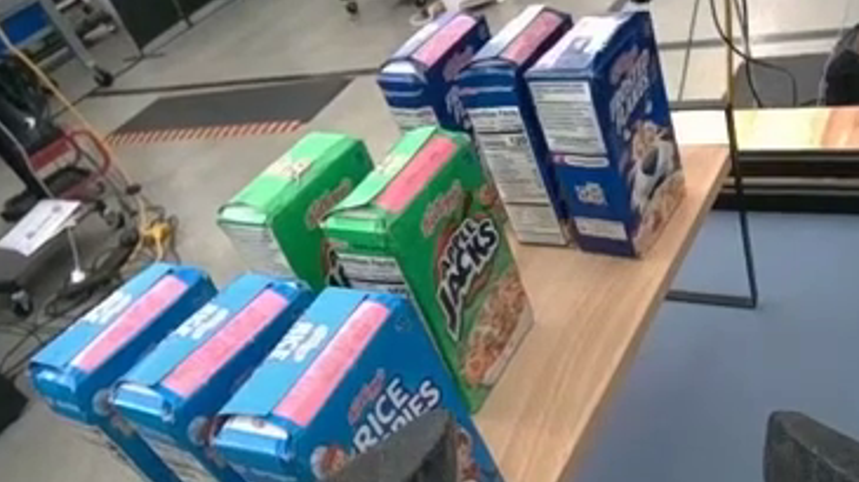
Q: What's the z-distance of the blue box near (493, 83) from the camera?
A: 416 millimetres
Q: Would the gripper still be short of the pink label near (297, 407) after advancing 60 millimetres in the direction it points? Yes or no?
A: yes
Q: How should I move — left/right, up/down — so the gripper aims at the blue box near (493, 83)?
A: left 39 millimetres and up 30 millimetres
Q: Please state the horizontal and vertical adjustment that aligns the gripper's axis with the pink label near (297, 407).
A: left 89 millimetres and down 57 millimetres
